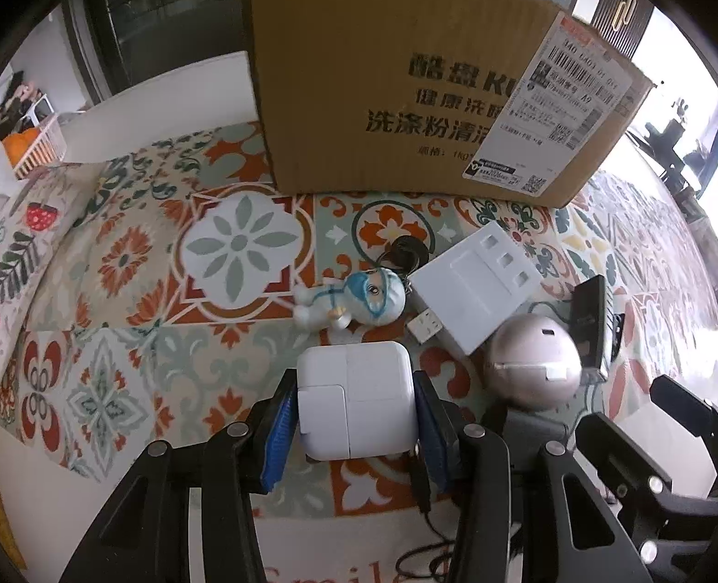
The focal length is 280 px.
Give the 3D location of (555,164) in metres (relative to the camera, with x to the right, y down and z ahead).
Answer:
(0.133, -0.089, 0.144)

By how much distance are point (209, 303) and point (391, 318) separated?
0.320 feet

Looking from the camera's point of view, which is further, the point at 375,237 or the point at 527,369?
the point at 375,237

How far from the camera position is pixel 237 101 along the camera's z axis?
23.6 centimetres

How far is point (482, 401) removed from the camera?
0.130 meters

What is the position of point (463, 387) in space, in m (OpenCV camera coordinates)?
(0.053, 0.049, 0.132)

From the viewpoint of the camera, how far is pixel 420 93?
0.354 feet

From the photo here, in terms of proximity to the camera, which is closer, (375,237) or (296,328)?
(296,328)

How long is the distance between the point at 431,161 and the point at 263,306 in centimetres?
12.5

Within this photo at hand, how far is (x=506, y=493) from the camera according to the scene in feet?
0.156

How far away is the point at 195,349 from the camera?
129 mm

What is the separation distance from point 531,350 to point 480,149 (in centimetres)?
11.4

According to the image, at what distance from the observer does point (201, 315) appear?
0.137m

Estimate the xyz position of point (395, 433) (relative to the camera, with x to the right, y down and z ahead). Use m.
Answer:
(0.013, 0.051, 0.091)

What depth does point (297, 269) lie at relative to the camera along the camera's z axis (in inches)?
6.00

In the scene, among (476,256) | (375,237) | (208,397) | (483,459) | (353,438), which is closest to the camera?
(483,459)

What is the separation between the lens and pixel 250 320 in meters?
0.138

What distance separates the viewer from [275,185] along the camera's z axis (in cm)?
16.3

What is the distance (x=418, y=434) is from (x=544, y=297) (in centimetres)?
13.1

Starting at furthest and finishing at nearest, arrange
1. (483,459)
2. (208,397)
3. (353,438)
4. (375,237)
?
(375,237), (208,397), (353,438), (483,459)

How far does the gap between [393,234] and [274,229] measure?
0.072m

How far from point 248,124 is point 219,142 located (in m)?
0.033
